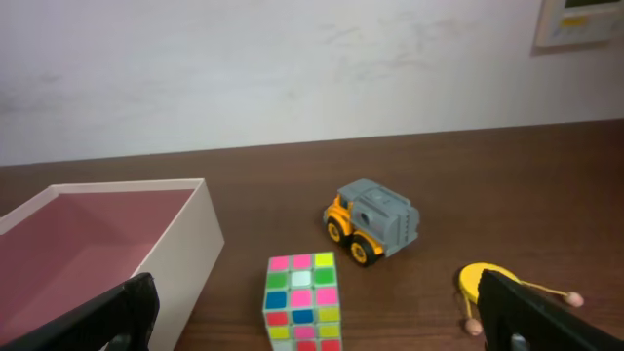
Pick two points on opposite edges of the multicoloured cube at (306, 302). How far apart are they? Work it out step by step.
Physical span ≈ 5.5 cm
Endpoints: (263, 304), (338, 301)
Apparent span = √((338 − 263)² + (304 − 301)²) = 75 px
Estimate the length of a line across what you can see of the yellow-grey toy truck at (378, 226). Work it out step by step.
Physical span ≈ 8.6 cm
Endpoints: (338, 189), (401, 248)
Apparent span = √((401 − 338)² + (248 − 189)²) = 86 px
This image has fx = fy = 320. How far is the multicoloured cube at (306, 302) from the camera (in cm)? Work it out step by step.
Distance = focal length × physical span / apparent span = 320 × 5.5 / 75 = 23.5 cm
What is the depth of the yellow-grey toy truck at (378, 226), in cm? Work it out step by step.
Distance = focal length × physical span / apparent span = 320 × 8.6 / 86 = 32.0 cm
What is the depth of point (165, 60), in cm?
57.4
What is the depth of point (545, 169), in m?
0.46
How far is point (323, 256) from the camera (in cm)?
26.9
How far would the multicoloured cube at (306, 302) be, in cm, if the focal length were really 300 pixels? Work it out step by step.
Distance = focal length × physical span / apparent span = 300 × 5.5 / 75 = 22.0 cm
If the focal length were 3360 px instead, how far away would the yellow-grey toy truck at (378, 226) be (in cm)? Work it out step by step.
Distance = focal length × physical span / apparent span = 3360 × 8.6 / 86 = 336.0 cm
